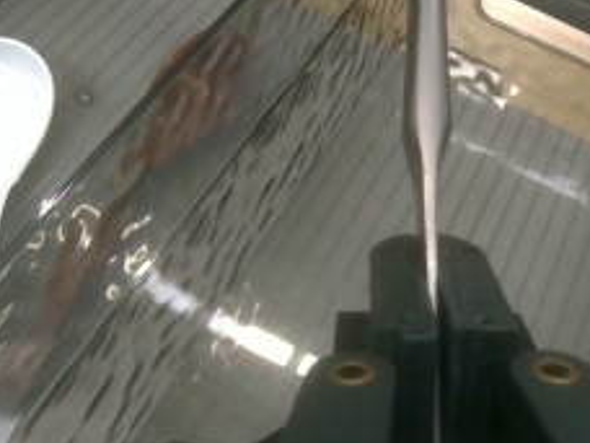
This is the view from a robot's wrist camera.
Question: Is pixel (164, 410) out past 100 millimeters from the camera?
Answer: yep

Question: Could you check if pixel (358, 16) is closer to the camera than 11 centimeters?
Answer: nope

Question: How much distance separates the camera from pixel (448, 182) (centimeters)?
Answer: 26 centimeters

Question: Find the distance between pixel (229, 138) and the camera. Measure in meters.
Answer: 0.25 meters

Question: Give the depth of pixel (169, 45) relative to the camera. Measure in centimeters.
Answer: 30 centimeters

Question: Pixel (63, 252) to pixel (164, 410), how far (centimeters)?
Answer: 7 centimeters

